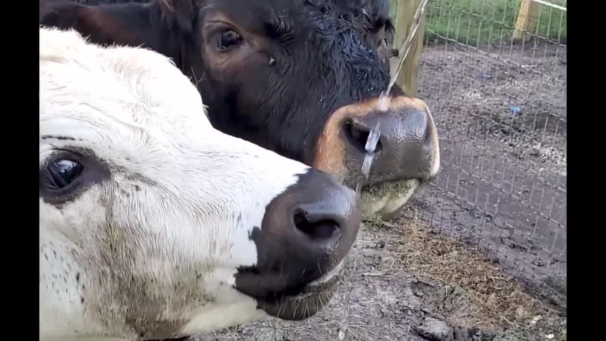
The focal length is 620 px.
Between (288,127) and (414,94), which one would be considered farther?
(414,94)

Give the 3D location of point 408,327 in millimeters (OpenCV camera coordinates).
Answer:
(543, 808, 3164)

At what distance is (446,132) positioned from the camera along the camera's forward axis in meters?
4.64

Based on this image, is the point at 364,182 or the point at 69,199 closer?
the point at 69,199

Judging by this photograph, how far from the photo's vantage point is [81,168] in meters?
1.29

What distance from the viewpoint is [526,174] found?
3.97 metres

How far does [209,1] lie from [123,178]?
3.82ft

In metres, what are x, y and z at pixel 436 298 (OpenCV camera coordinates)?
(0.74, 0.71, 3.42)

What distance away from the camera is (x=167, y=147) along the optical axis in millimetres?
1344

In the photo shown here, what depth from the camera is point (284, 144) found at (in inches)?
88.4

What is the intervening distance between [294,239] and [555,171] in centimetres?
314

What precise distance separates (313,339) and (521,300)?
1203 mm

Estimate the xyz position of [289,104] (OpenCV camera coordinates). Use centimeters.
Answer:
(-5, -24, 221)

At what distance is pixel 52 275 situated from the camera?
4.37 ft

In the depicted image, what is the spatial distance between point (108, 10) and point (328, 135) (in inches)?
38.8

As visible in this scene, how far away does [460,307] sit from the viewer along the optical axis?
3352 mm

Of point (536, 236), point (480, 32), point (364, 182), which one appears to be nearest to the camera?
point (364, 182)

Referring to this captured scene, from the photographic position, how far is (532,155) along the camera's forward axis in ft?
14.2

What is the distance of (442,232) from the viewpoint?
161 inches

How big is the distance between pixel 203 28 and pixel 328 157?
72 centimetres

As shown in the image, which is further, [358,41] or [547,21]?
[547,21]

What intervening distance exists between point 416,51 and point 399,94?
2083mm

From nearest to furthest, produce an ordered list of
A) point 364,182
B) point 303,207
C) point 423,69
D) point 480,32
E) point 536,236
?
point 303,207
point 364,182
point 536,236
point 480,32
point 423,69
